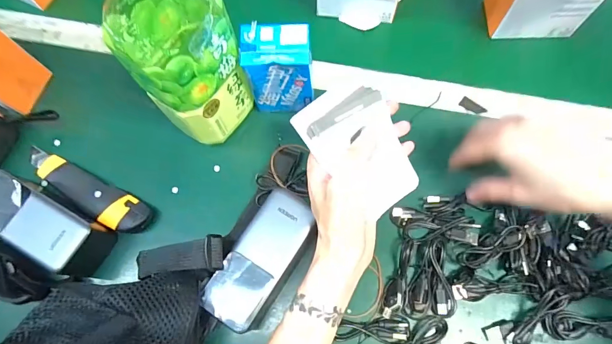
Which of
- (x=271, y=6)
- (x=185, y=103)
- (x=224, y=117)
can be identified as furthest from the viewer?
(x=271, y=6)

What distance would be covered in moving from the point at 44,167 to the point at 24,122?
63 millimetres

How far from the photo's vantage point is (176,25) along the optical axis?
34.9 cm

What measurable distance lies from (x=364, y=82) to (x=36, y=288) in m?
0.392

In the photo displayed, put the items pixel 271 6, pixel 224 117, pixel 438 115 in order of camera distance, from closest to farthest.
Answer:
pixel 224 117, pixel 438 115, pixel 271 6

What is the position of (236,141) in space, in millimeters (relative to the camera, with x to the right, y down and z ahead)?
(-79, -35, 419)

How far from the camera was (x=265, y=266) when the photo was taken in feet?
1.065

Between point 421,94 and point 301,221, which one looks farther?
point 421,94

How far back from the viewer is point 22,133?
1.367 feet

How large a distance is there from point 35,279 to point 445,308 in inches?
15.35

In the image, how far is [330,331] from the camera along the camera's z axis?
304 mm

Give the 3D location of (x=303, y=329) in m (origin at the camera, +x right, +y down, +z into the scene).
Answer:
(-0.002, 0.129, 0.293)

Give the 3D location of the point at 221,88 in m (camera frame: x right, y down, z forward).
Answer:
(-0.079, -0.079, 0.348)

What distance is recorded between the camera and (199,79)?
312mm

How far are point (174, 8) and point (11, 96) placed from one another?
22.9 cm

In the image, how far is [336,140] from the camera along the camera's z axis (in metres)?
0.307

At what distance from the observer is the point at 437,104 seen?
0.419 m

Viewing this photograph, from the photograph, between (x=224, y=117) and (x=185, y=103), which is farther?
(x=224, y=117)

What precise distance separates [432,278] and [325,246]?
125 mm

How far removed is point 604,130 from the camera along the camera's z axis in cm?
40.6

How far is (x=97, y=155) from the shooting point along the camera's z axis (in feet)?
1.368

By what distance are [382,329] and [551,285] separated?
0.165 meters

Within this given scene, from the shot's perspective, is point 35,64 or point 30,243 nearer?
point 30,243
